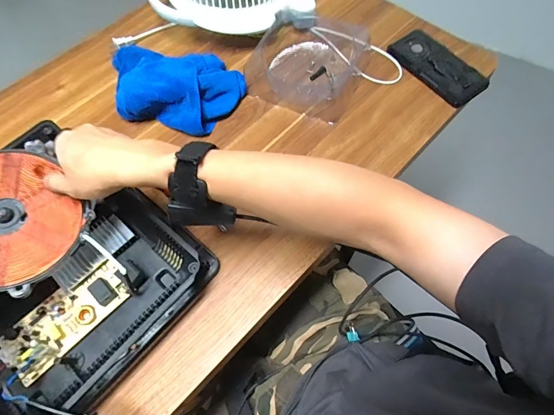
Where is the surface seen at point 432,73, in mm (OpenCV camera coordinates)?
(262, -226, 586)

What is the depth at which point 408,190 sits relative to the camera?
0.304m

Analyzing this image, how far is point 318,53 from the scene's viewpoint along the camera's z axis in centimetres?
64.2

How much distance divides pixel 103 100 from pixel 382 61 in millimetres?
486

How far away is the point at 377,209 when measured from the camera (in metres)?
0.294

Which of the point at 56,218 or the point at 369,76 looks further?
the point at 369,76

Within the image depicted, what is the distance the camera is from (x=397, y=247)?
0.297 metres

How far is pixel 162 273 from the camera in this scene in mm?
464

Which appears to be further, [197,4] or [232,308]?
[197,4]

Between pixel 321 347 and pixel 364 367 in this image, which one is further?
pixel 321 347

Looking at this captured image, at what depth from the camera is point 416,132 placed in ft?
1.792

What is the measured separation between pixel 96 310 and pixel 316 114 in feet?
1.341

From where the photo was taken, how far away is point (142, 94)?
553 millimetres

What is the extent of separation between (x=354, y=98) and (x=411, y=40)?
169mm

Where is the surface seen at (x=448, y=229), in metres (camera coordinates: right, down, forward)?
(0.136, 0.018, 0.275)

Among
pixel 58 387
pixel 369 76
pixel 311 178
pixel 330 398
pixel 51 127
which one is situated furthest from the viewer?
pixel 369 76

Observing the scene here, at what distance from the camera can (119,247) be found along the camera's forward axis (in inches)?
18.18

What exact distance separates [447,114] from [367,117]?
0.130 metres

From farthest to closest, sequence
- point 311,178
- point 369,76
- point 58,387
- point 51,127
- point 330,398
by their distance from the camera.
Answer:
point 369,76, point 51,127, point 330,398, point 58,387, point 311,178

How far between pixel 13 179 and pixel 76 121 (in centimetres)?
20.6

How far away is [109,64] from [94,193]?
0.407 m

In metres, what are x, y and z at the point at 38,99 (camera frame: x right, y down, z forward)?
(-0.400, -0.181, 0.636)

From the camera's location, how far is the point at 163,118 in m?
0.586
